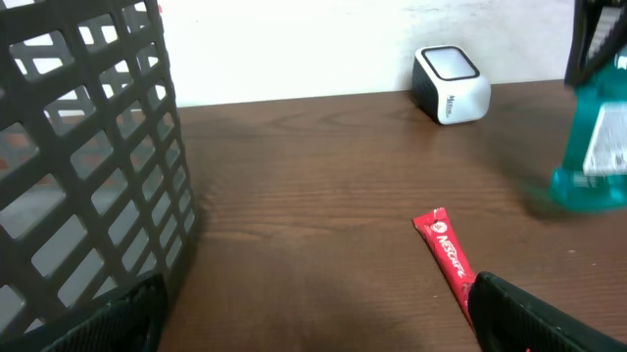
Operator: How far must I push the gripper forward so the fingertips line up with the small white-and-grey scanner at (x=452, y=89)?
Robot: Close to 39.3 cm.
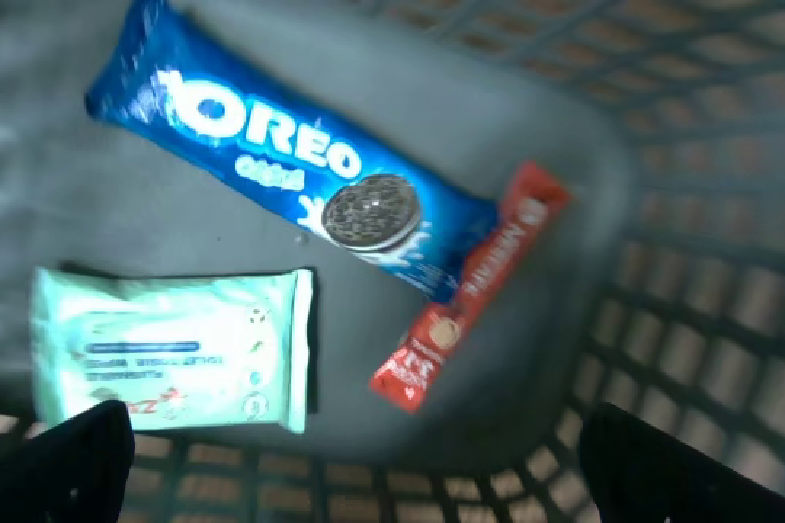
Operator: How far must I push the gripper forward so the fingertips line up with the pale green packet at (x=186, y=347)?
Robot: Close to 11.4 cm.
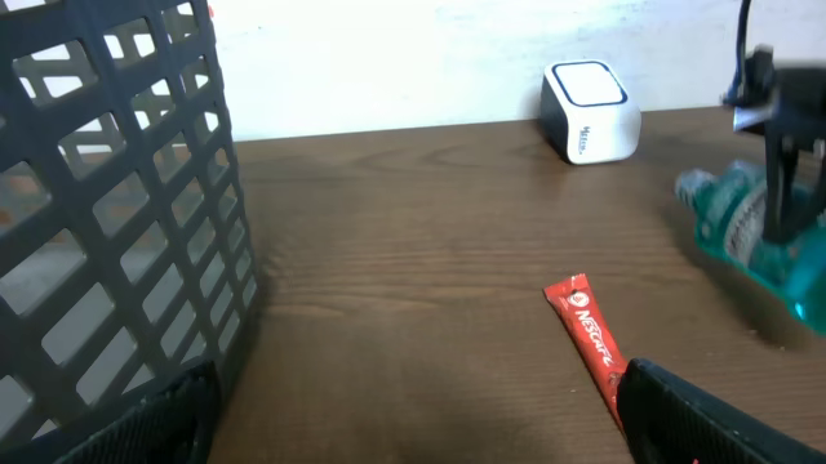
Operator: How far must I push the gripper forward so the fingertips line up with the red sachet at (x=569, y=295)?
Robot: Close to 19.0 cm.
